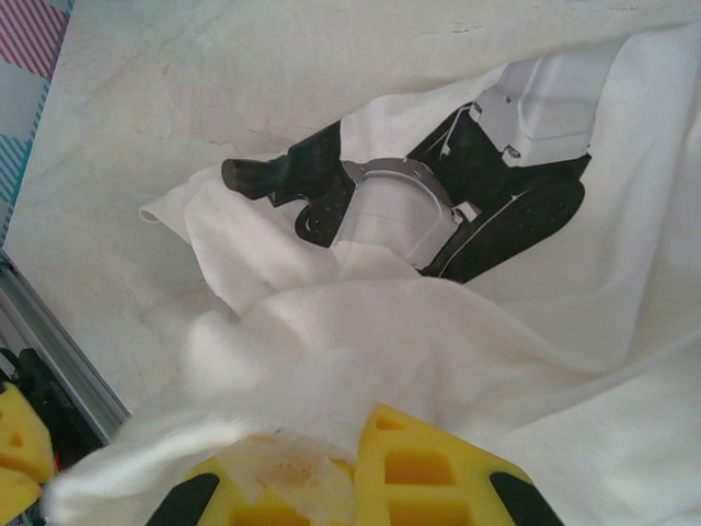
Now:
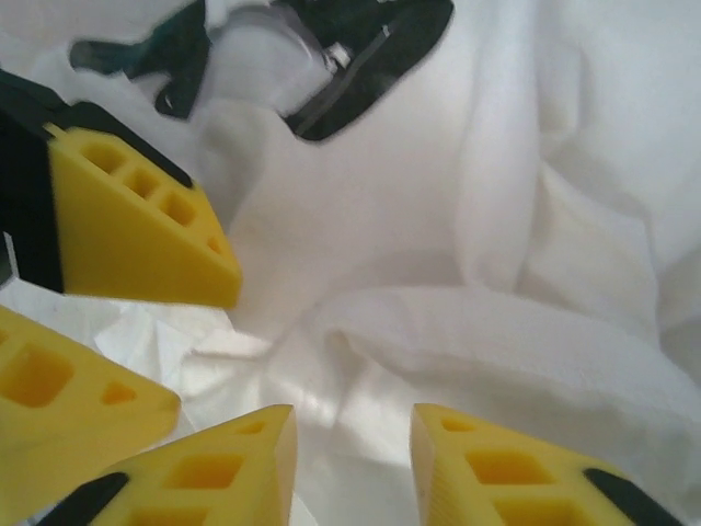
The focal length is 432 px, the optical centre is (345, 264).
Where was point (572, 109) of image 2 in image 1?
out of view
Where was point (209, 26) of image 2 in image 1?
[345, 158]
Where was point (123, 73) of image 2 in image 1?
[268, 199]
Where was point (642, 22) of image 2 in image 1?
out of view
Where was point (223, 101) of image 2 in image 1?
[366, 245]
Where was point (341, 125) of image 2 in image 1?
[468, 271]
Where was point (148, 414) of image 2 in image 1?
out of view
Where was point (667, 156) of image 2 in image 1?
out of view
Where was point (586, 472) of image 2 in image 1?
on the gripper
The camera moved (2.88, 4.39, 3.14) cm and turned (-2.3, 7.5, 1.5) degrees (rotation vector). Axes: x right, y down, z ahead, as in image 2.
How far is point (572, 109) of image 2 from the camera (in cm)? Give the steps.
Match in image 1: out of view, so can't triangulate
Depth by eye ≈ 13.3 cm
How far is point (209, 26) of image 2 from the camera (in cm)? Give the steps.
Match in image 1: (345, 158)
Lens distortion: small
Corrected for the turn = (345, 158) rotated by (2.3, -7.5, -1.5) degrees = (285, 139)
Disparity in y = 139 − 26 = 113 px
Pixels from centre = 139 − 264 = -125 px
Depth = (focal length × move down − pixels from centre × move ahead) ÷ disparity = (432 × 4.39 − (-125) × 3.14) ÷ 113 = (1896.48 − (-392.5)) ÷ 113 = 2288.98 ÷ 113 = 20.3 cm
